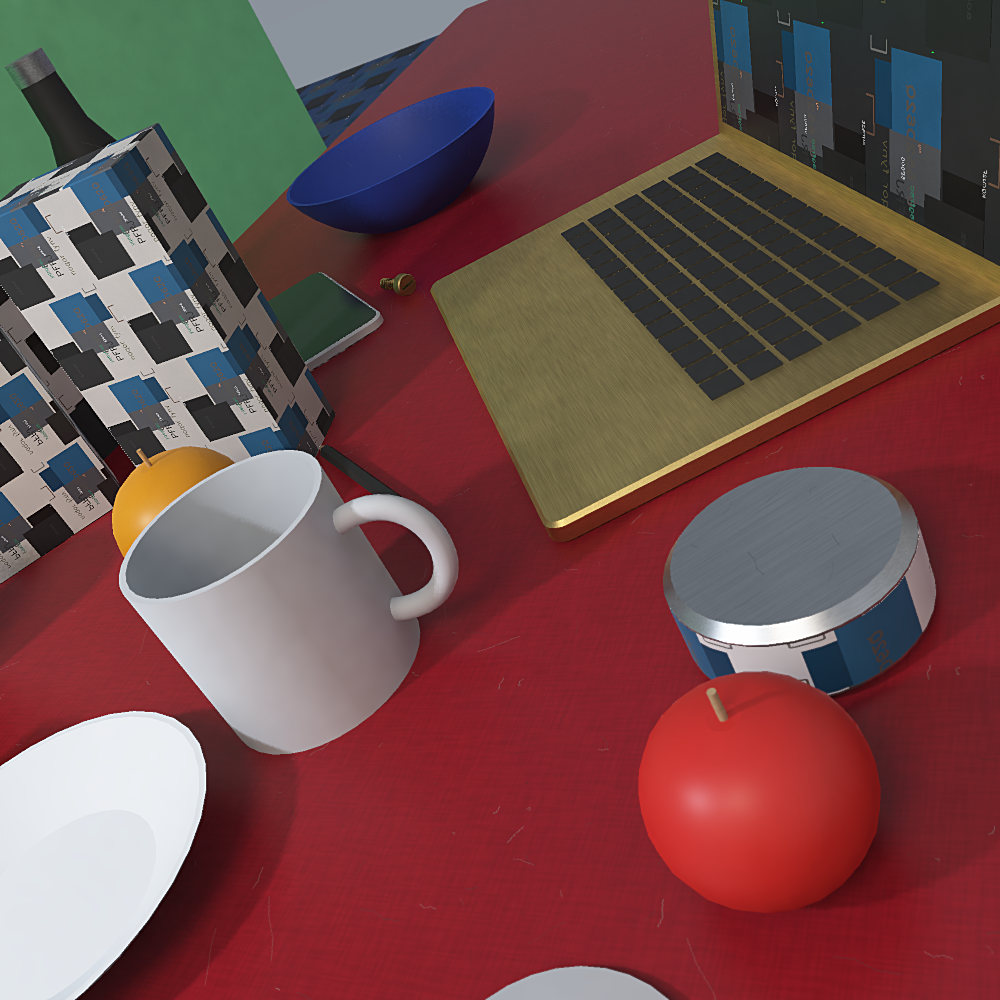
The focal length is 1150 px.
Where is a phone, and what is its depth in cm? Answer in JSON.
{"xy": [323, 318], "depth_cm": 80.8}
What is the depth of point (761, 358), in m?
0.515
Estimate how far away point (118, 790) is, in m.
0.476
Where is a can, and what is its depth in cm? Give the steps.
Pixel: (803, 579)
Edges: (678, 626), (924, 544)
Size in pixels = √((924 − 678)² + (626 − 544)²) = 259 px
Physical size ≈ 8.1 cm
Distance from the camera = focal length × physical size ÷ size in pixels = 1150 × 8.1 ÷ 259 = 36.0 cm
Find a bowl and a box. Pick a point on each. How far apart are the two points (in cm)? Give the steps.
Bowl: at (394, 155), depth ≈ 99.4 cm
Box: at (155, 307), depth ≈ 59.3 cm
Offset across the image ≈ 21.6 cm
Depth offset = 99.4 − 59.3 = 40.1 cm
Total distance = √(offset across the image² + depth offset²) = √(21.6² + 40.1²) = 45.5 cm
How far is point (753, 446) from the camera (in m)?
0.485
